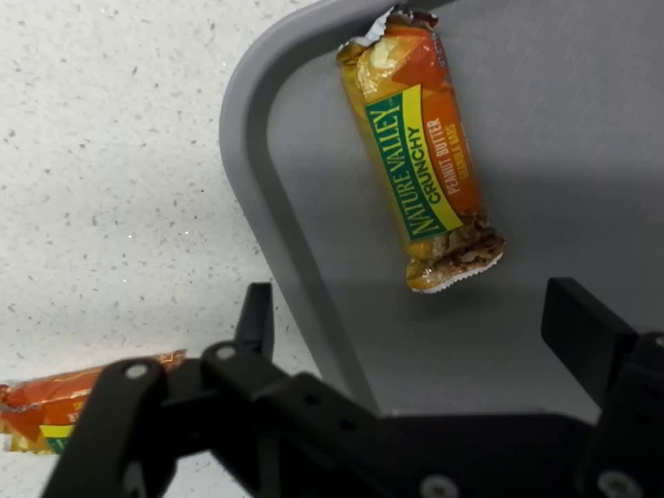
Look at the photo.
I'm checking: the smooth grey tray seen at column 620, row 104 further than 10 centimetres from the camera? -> yes
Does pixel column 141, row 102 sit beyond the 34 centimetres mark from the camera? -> no
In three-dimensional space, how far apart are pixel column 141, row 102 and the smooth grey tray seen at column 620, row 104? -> ~22.6 centimetres
